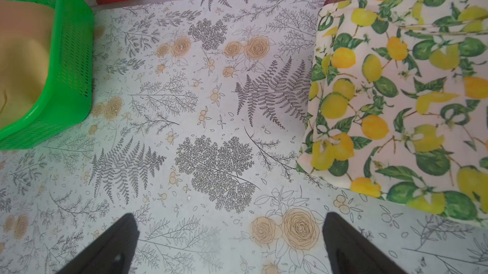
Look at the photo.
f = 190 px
Input: Left/right offset of the lemon-print skirt at column 407, row 137 with respect to the end effector?
Output: Estimate: 15.2 centimetres right.
Input: Is the green basket at column 60, row 110 on the gripper's right or left side?
Output: That's left.
Input: How far ahead of the fingertips, in the direction they point, is the green basket at column 60, row 110?
Output: About 24.3 centimetres, forward only.
